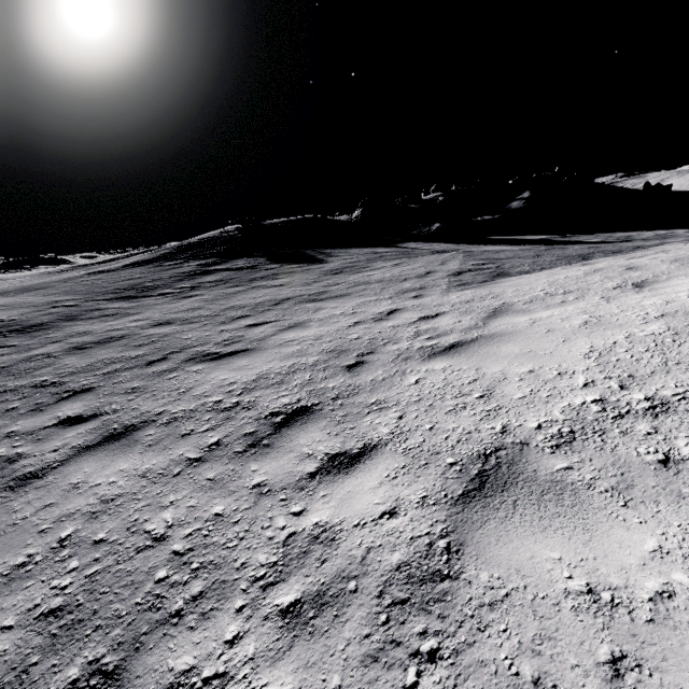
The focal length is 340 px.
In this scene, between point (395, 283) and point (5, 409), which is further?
point (395, 283)

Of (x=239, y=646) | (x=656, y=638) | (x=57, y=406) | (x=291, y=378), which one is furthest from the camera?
(x=57, y=406)

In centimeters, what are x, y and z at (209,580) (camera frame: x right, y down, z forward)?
(-85, 149, 217)

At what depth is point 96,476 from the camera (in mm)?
3414

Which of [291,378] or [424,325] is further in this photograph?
[424,325]

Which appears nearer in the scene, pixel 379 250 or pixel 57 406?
pixel 57 406

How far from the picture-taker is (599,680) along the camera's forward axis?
128 cm

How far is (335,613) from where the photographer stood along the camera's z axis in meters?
1.80

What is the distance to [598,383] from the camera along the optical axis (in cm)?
296

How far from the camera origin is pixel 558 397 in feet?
9.64

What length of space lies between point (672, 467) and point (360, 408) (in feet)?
8.16

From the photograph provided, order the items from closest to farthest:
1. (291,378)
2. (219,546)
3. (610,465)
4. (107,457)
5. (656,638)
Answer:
(656,638), (610,465), (219,546), (107,457), (291,378)

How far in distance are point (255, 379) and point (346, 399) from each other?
5.51 ft

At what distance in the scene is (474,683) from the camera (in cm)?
138

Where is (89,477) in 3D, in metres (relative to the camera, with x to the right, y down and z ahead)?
(-2.52, 1.32, 3.42)

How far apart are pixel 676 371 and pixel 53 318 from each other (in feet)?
47.3

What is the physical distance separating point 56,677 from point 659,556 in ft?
10.1

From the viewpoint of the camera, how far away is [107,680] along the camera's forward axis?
69.0 inches

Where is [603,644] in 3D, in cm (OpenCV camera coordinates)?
(103, 119, 137)

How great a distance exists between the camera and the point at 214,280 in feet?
48.9

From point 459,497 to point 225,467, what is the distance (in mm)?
2087

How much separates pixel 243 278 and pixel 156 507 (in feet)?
42.2

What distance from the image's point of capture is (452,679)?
1.41m
